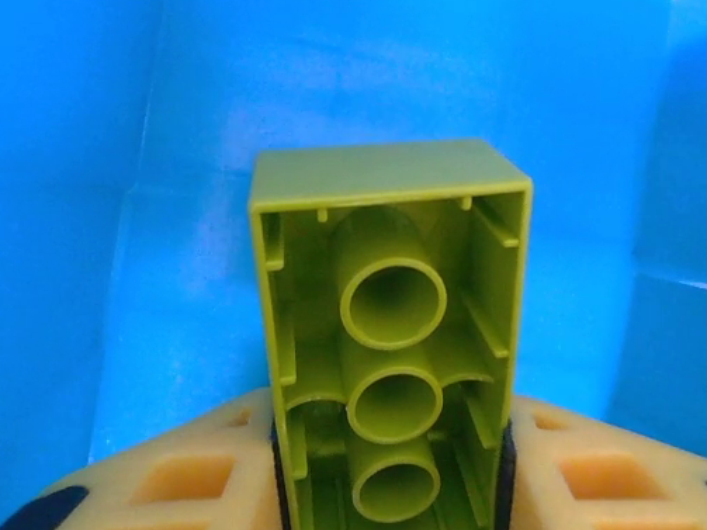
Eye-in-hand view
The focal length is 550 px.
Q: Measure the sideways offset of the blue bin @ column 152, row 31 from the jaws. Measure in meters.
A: Left by 0.053 m.
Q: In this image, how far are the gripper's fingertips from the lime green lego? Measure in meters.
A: 0.038 m.
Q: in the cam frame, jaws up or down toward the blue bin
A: Up.
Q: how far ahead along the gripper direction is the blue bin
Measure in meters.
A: 0.060 m.
